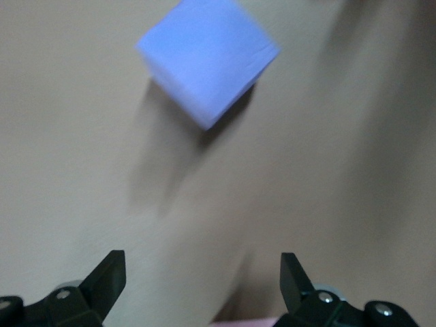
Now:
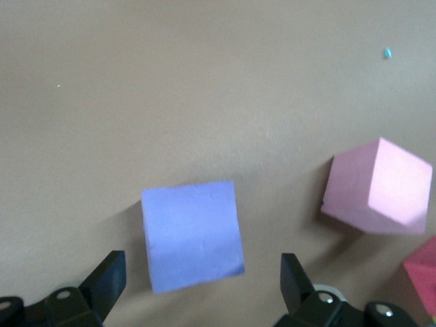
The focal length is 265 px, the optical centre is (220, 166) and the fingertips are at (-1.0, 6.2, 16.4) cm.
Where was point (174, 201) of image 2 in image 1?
[172, 31]
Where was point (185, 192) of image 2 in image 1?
[174, 17]
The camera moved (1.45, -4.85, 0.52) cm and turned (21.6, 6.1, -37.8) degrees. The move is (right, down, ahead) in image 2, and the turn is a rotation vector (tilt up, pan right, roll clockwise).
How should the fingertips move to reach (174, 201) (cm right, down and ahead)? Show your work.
In image 1: (172, 31)
Lens distortion: small
Corrected for the turn = (172, 31) rotated by (-21.6, -6.1, 37.8) degrees = (205, 125)
Shift in y = 125 - 201 = -76 px
Pixels from centre = 125 - 166 = -41 px
Depth = (focal length * move down - pixels from centre * move ahead) / shift = (265 * (-4.85) - (-41) * 0.52) / (-76) = (-1285.25 - (-21.32)) / (-76) = -1263.93 / (-76) = 16.6 cm
Right of the camera = (x - centre x) * depth / focal length = (174 - 220) * 16.6 / 265 = -2.9 cm
Down from the camera = (y - centre y) * depth / focal length = (201 - 166) * 16.6 / 265 = 2.2 cm
Offset = (right, down, depth) - fingertips = (-2.9, 2.2, 16.6) - (-1.0, 6.2, 16.4) = (-1.9, -4.0, 0.2) cm
Between the fingers? no
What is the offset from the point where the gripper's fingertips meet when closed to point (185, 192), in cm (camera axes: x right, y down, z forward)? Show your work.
In image 1: (174, 17)
Lens distortion: small
Corrected for the turn = (174, 17) rotated by (-21.6, -6.1, 37.8) degrees = (214, 118)
Shift in y = 118 - 192 = -74 px
Pixels from centre = 118 - 166 = -48 px
Depth = (focal length * move down - pixels from centre * move ahead) / shift = (265 * (-4.85) - (-48) * 0.52) / (-74) = (-1285.25 - (-24.96)) / (-74) = -1260.29 / (-74) = 17.0 cm
Right of the camera = (x - centre x) * depth / focal length = (185 - 220) * 17.0 / 265 = -2.2 cm
Down from the camera = (y - centre y) * depth / focal length = (192 - 166) * 17.0 / 265 = 1.7 cm
Offset = (right, down, depth) - fingertips = (-2.2, 1.7, 17.0) - (-1.0, 6.2, 16.4) = (-1.2, -4.5, 0.6) cm
Between the fingers? no
